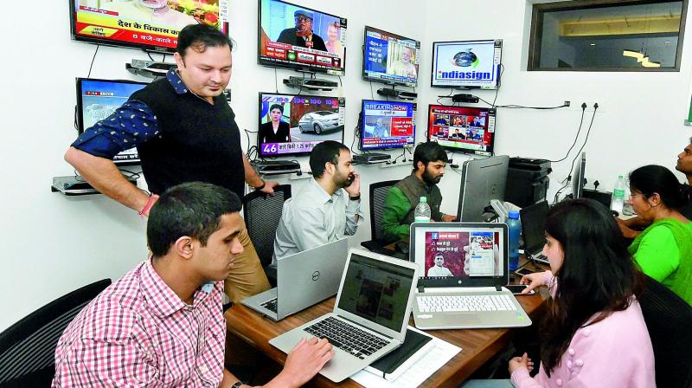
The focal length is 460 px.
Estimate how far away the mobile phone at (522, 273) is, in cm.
211.2
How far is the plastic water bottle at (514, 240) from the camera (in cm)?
226.0
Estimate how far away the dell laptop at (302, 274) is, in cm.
157.9
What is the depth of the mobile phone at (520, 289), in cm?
187.3
